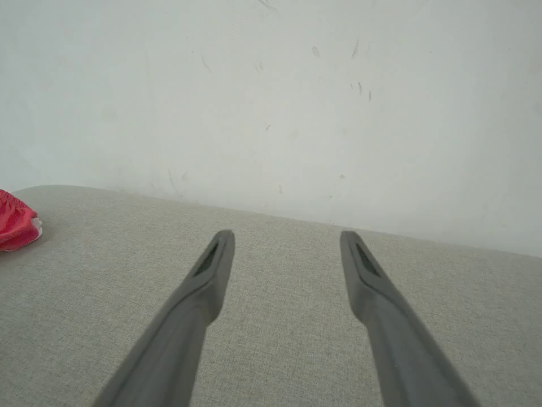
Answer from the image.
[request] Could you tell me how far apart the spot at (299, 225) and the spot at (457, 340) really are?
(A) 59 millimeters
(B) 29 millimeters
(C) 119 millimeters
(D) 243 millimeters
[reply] D
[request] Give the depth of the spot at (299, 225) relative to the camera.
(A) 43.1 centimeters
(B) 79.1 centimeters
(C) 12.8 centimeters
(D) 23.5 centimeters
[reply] A
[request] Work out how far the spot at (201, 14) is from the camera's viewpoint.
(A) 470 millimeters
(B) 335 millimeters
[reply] A
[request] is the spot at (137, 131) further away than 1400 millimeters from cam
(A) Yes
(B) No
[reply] B
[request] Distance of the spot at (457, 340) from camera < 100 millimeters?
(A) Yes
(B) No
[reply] B
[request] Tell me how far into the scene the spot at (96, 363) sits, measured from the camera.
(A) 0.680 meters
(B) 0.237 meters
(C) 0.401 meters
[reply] B
